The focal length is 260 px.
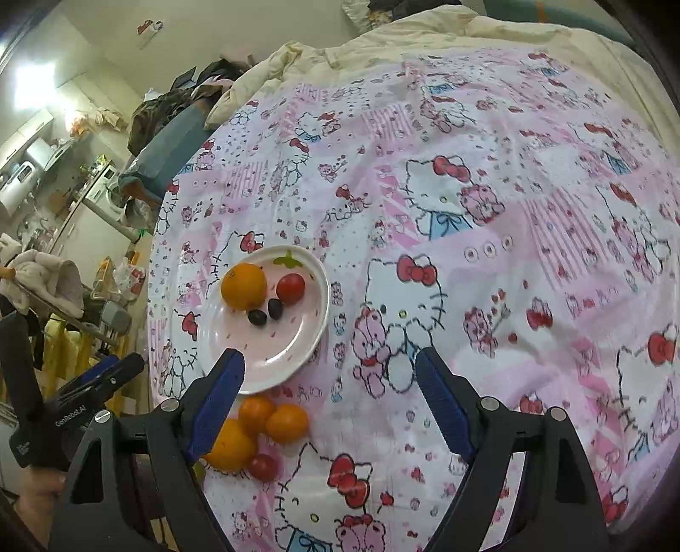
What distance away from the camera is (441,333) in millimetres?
222

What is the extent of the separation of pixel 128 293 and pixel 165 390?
1820mm

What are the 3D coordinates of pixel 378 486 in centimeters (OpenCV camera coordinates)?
(4.0, 16.8, 16.5)

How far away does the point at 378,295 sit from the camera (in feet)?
0.839

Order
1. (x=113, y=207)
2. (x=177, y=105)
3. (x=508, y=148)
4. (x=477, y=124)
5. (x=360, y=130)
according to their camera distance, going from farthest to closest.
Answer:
(x=113, y=207), (x=177, y=105), (x=360, y=130), (x=477, y=124), (x=508, y=148)

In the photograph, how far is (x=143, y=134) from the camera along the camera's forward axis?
0.662m

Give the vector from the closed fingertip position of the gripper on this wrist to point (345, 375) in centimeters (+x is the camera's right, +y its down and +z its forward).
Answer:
(1.4, 5.0, 10.3)

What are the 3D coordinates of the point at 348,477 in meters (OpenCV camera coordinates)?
(0.017, 0.173, 0.186)

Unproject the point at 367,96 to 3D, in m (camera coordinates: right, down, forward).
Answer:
(0.085, -0.418, 0.476)

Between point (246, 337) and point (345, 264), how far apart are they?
0.158 meters

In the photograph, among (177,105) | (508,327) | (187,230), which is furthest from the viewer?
(177,105)

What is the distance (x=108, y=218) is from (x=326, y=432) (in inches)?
111.75

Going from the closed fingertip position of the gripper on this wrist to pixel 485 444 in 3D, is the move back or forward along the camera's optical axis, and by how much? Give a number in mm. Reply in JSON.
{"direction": "back", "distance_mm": 77}

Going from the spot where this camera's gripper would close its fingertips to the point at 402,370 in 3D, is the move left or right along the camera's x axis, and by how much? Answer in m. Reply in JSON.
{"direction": "right", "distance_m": 0.063}

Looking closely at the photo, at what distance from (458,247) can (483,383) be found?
0.137 meters

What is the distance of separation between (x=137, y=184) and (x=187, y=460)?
0.599 meters

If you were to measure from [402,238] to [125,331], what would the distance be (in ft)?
6.568

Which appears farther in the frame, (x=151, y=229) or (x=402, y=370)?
(x=151, y=229)

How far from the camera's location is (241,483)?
0.218 m

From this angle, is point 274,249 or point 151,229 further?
point 151,229

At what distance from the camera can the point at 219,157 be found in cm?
52.6

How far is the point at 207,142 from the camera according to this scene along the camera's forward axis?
540mm

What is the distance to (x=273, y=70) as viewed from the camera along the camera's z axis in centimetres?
71.3

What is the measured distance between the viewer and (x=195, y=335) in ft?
1.145

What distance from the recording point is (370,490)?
0.166 metres

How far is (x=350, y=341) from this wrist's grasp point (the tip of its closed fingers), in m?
0.124
